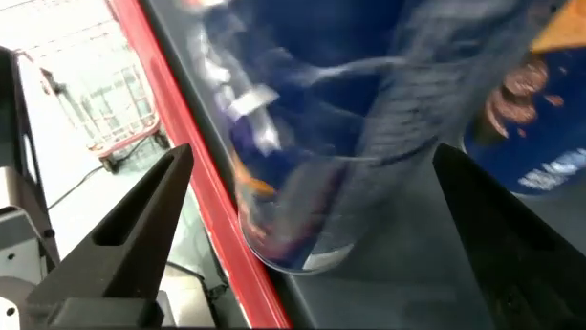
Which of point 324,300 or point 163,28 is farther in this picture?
point 163,28

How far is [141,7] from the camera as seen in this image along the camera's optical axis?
0.838ft

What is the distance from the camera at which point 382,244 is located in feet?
0.556

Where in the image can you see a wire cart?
(107, 99)

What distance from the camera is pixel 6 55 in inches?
16.76

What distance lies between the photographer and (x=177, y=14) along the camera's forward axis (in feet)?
0.813

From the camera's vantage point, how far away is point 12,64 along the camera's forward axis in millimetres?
427

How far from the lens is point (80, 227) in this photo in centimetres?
99.5

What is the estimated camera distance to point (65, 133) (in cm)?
114.6

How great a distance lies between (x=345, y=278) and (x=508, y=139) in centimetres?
11.4

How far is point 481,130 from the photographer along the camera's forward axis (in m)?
0.184

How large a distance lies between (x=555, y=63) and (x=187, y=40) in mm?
223

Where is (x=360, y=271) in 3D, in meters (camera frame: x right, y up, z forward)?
(0.035, -0.055, 0.162)

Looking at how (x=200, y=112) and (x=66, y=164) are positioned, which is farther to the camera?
(x=66, y=164)

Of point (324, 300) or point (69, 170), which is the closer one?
point (324, 300)

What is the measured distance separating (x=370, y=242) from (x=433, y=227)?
3.8cm

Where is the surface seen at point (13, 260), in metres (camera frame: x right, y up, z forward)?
(-0.289, -0.099, 0.315)

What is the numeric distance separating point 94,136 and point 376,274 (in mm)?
1242
